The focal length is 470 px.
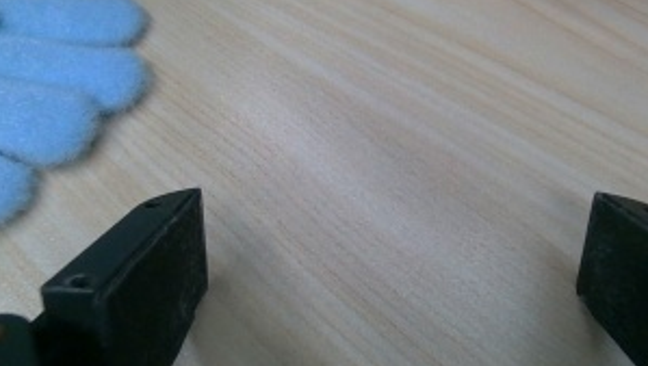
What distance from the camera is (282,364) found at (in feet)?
0.32

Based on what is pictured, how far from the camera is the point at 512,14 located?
14.0 centimetres

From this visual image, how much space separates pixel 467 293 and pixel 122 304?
0.07 meters

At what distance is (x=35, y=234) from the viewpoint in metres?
0.11

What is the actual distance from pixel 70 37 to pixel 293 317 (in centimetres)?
10.0

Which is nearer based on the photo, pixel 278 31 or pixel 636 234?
pixel 636 234

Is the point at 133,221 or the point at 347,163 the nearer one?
the point at 133,221

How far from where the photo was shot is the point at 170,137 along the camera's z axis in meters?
0.12

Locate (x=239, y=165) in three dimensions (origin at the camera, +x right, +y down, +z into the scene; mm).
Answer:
(-21, -4, 119)

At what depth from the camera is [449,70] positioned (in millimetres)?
131

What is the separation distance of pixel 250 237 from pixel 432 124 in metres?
0.06

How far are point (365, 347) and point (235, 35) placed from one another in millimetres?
95

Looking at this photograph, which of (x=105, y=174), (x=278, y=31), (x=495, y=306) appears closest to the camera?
(x=495, y=306)

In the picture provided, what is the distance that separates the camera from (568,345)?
0.10 m

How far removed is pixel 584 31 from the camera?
13.6cm

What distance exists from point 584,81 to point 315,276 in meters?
0.09

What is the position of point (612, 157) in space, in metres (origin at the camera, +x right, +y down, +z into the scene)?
(0.073, -0.007, 0.116)

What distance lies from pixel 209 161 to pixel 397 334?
6.2 centimetres

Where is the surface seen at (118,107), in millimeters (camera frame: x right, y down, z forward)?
(-54, -20, 125)

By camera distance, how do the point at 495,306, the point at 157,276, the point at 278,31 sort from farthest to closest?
the point at 278,31, the point at 495,306, the point at 157,276

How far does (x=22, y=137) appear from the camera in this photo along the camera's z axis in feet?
0.38

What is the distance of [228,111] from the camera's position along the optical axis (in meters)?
0.13

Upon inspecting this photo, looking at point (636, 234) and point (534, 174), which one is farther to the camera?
point (534, 174)
